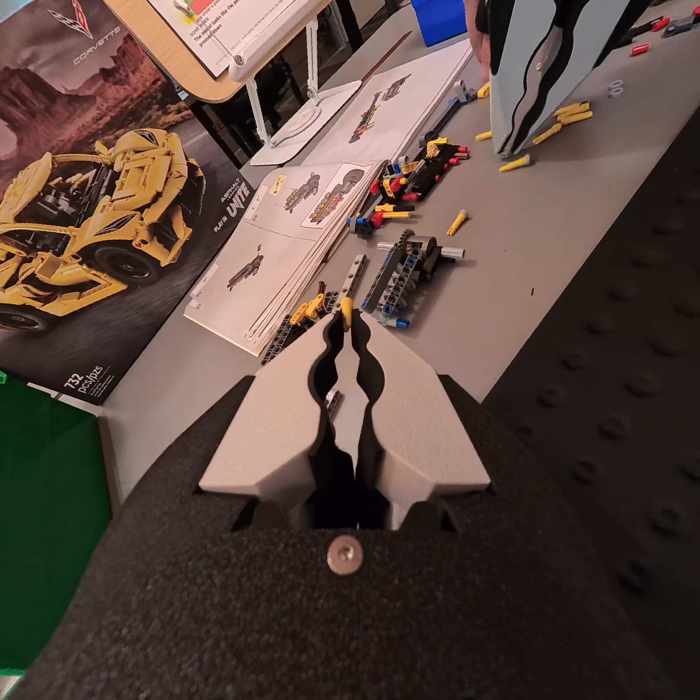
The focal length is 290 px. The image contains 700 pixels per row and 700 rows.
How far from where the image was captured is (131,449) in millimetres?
296

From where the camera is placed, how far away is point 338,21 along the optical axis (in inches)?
130.05

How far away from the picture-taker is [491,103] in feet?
0.723

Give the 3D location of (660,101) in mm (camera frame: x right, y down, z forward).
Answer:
(222, -178, 211)

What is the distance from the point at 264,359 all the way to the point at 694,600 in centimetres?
25.7

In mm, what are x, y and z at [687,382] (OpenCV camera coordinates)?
(130, 13, 113)

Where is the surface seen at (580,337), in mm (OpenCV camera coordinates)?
(109, -6, 140)

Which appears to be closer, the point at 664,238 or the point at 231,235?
the point at 664,238

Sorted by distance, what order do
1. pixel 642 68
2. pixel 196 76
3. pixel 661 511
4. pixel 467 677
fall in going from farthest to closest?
1. pixel 196 76
2. pixel 642 68
3. pixel 661 511
4. pixel 467 677

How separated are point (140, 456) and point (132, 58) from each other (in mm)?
443

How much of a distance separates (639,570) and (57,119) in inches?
21.32

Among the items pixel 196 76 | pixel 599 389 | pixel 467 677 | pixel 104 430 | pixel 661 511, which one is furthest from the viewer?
pixel 196 76

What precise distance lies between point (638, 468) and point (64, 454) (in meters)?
0.406

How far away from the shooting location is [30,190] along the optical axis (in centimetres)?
29.7

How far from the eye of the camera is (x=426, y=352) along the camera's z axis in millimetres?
198

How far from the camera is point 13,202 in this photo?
290 millimetres

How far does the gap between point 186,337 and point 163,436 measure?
12.8cm

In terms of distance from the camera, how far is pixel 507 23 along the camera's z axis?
179mm

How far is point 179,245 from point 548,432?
462 mm

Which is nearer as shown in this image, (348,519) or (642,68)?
(348,519)

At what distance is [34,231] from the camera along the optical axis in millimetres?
304

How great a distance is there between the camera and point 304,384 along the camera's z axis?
92 millimetres

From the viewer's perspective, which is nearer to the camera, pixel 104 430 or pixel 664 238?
pixel 664 238
